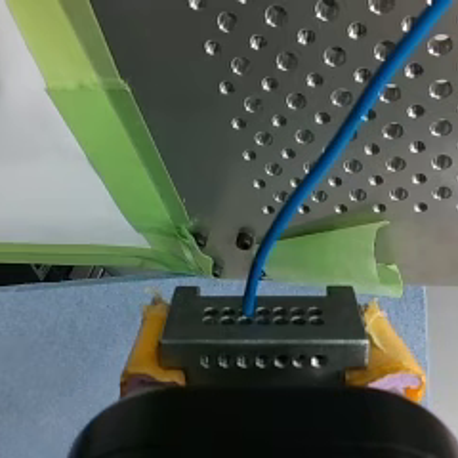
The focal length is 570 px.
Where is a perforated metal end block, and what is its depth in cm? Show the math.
Position in the image: (296, 346)
Endpoints: (163, 335), (365, 335)
Apparent size = 365 - 163 = 202 px
True size ≈ 3.9 cm
Depth = focal length · true size / apparent size = 570 · 3.9 / 202 = 11.0 cm
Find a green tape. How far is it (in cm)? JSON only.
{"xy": [329, 256], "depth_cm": 32.5}
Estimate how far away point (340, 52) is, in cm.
23.4
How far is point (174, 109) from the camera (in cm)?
27.5
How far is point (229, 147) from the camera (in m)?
0.29
